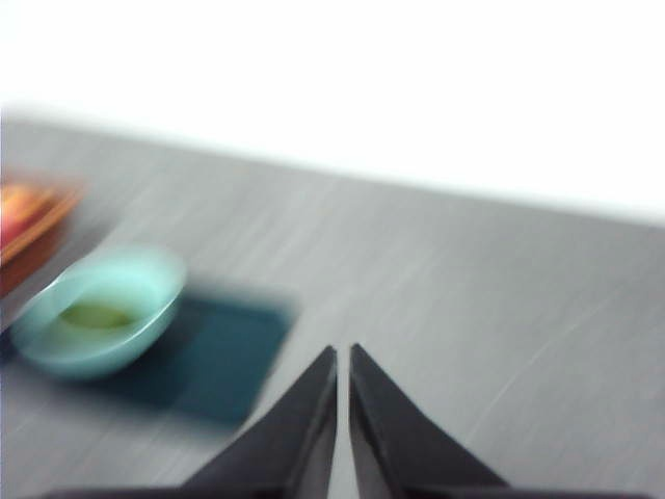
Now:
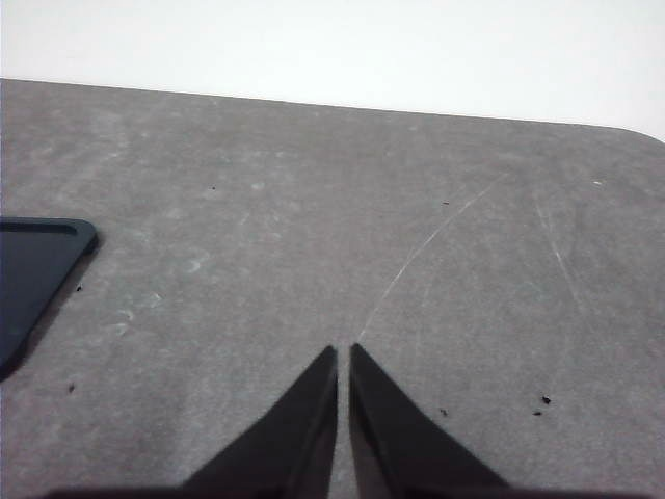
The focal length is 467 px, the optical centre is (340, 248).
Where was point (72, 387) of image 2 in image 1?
hidden
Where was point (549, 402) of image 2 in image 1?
out of view
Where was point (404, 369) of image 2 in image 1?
[499, 470]
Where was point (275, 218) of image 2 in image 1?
[416, 312]
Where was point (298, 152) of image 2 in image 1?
[439, 241]
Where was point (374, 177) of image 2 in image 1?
[501, 277]
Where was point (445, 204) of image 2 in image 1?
[560, 315]
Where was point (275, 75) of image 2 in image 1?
[428, 161]
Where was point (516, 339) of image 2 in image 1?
[593, 463]
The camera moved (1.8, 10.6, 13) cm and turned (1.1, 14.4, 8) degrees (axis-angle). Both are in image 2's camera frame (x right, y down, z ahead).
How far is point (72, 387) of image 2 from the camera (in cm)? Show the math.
In image 1: hidden, so can't triangulate
Depth ≈ 24.7 cm
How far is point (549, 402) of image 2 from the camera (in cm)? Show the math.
In image 1: out of view, so can't triangulate
Depth ≈ 26.5 cm
